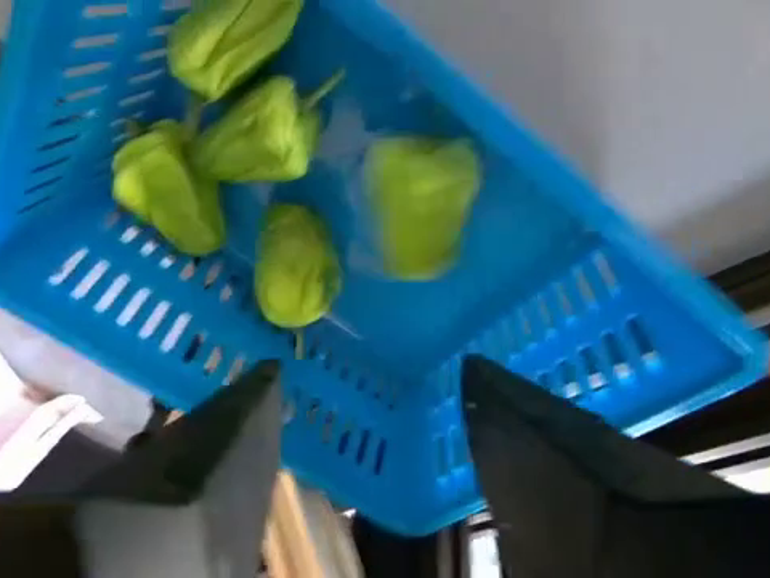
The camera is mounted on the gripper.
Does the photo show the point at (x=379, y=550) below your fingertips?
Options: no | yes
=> yes
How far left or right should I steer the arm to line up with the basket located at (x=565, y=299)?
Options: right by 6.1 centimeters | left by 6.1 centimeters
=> right by 6.1 centimeters
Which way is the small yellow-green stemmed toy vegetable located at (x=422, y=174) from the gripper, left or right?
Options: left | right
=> right
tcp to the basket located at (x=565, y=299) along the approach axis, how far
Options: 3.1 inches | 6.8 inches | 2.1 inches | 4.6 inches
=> 2.1 inches
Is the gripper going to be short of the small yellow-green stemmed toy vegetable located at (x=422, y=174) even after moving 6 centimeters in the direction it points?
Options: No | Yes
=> No
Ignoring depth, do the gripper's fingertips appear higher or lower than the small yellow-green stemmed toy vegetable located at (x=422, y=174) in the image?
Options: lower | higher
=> lower
